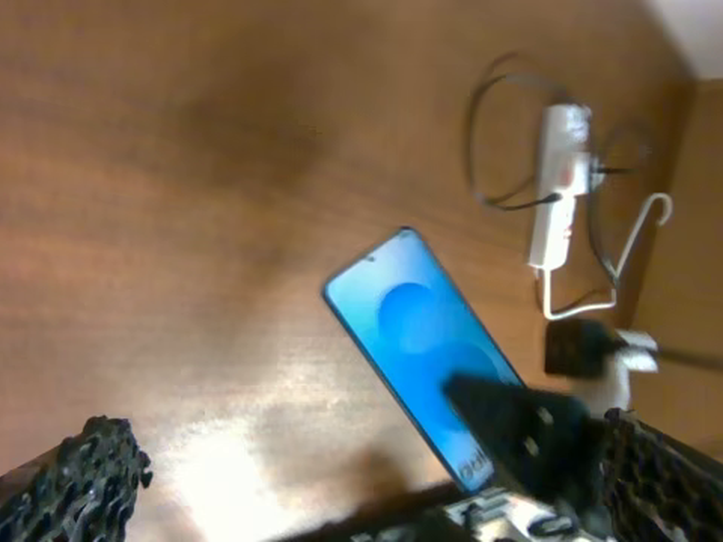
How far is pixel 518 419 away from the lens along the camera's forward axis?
29.6 cm

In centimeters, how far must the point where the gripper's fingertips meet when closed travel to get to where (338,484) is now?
44.5

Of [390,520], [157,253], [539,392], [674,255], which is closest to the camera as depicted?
[539,392]

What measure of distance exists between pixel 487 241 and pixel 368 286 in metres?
0.311

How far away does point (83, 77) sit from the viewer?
0.282 metres

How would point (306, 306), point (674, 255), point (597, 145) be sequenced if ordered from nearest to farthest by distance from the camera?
point (306, 306) → point (597, 145) → point (674, 255)

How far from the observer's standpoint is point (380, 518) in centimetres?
55.8

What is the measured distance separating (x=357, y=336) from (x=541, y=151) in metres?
0.429

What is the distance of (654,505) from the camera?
82 millimetres

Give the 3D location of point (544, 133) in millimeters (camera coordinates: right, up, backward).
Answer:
(227, 171, -600)

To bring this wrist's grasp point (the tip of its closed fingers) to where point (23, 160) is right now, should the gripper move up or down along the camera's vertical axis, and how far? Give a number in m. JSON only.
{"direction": "up", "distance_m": 0.095}

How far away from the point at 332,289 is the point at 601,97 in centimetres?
58.0

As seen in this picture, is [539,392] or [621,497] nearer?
[621,497]

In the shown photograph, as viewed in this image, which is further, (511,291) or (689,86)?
(689,86)

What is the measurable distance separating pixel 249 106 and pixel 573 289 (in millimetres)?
587

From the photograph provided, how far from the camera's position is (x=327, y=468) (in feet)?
1.589

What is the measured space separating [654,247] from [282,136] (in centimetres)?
84.9

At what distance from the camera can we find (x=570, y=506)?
266 millimetres

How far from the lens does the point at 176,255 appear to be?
339 mm

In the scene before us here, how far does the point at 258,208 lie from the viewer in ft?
1.218

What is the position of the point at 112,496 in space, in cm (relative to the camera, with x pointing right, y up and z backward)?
(-4.5, -4.1, -8.9)

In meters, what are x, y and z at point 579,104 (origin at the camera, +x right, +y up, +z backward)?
(0.267, 0.204, -0.590)

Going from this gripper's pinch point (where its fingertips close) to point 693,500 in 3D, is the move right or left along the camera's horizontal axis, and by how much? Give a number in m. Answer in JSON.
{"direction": "right", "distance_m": 0.049}

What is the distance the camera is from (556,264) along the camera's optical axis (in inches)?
25.44

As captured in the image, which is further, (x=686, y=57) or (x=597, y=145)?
(x=686, y=57)

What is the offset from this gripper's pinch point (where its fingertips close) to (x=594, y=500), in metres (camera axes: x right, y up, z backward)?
(0.126, -0.092, -0.167)

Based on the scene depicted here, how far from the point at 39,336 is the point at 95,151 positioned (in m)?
0.116
